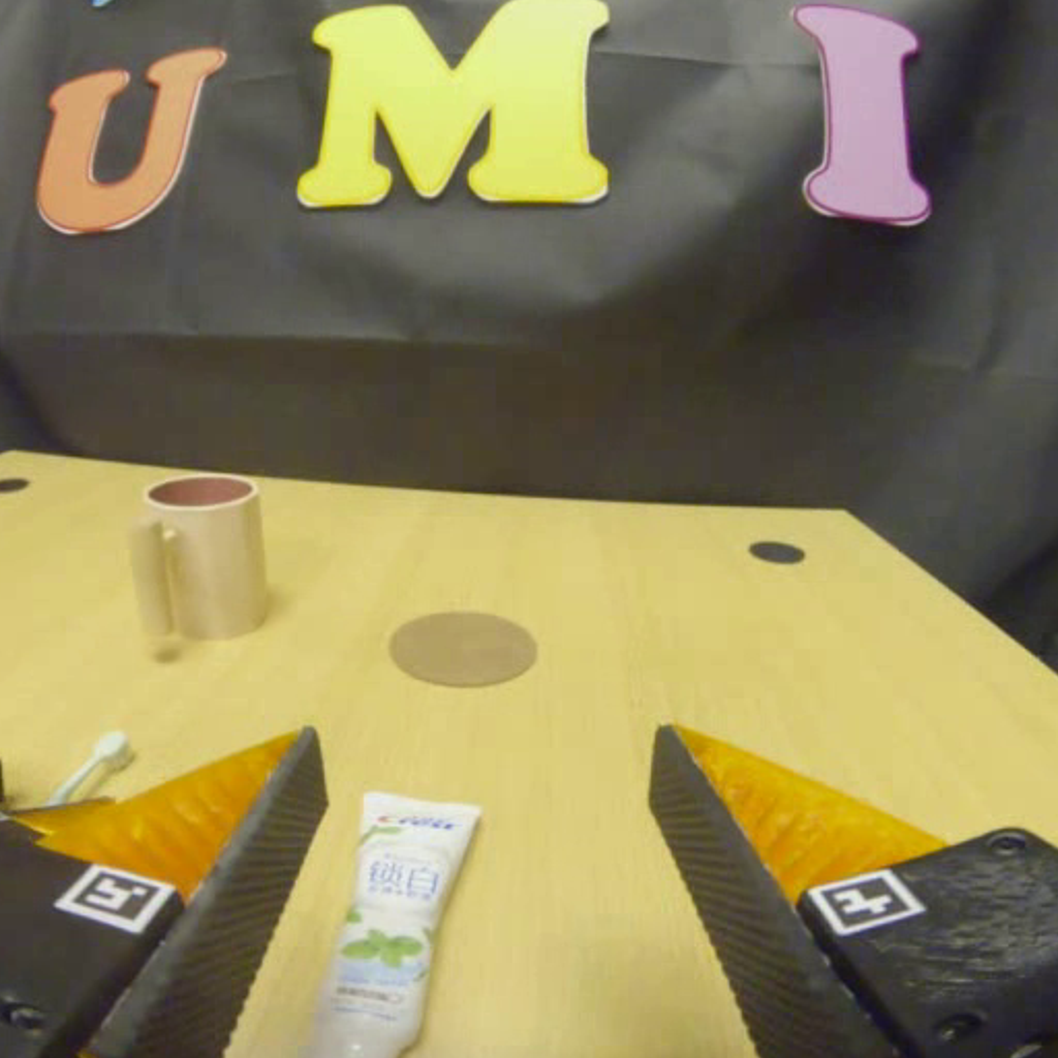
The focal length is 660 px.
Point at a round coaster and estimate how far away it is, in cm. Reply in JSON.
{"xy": [455, 647], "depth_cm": 40.3}
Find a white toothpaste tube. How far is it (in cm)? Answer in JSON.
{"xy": [418, 833], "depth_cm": 23.0}
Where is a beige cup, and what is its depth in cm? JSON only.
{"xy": [197, 540], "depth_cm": 36.7}
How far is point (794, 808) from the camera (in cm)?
9.9
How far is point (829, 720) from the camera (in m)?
0.318
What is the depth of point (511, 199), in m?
0.661
